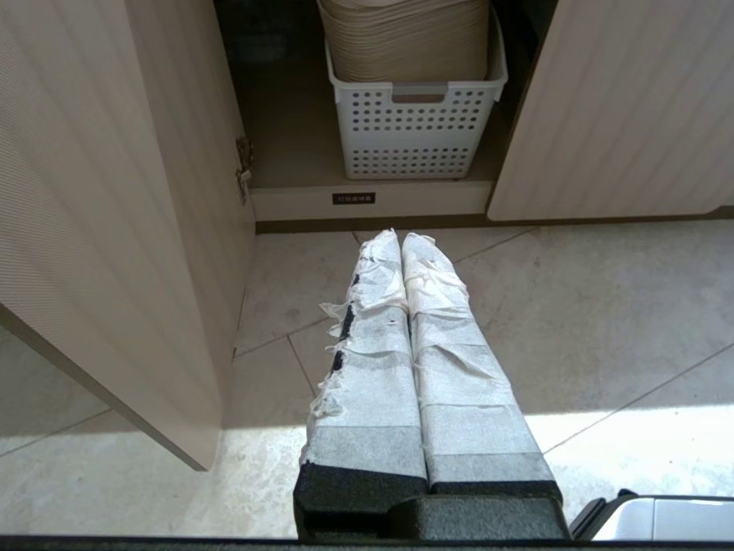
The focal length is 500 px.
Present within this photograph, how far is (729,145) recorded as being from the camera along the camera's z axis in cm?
75.6

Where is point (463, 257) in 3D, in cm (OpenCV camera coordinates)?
(17.2, -3.2, 89.8)

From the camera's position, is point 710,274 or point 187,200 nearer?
point 187,200

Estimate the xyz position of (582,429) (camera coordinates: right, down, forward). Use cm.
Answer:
(31.7, 22.7, 73.0)

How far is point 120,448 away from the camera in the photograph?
2.292 feet

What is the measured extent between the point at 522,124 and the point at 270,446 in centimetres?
58.1

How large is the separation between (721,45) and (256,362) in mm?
755

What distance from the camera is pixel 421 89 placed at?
726 millimetres

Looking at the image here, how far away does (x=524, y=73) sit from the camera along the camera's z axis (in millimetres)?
796

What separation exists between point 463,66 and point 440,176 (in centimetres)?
19.8

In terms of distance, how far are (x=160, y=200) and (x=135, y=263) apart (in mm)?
75

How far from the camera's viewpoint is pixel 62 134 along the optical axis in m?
0.297

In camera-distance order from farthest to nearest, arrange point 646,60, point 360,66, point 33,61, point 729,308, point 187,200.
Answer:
point 729,308 > point 360,66 > point 646,60 > point 187,200 > point 33,61

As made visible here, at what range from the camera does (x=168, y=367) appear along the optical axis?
1.539 feet

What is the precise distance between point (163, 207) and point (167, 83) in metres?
0.119

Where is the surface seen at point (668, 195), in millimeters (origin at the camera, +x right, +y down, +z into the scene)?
(511, -135, 849)

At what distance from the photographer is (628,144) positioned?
744mm

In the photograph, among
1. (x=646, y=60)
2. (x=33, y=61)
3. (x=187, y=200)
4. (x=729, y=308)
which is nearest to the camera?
(x=33, y=61)

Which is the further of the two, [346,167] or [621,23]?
[346,167]

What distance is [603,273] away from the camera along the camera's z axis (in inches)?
34.68

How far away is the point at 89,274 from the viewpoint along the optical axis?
331mm

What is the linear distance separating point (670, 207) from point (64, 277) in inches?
36.42

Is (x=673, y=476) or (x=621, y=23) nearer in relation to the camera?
(x=621, y=23)
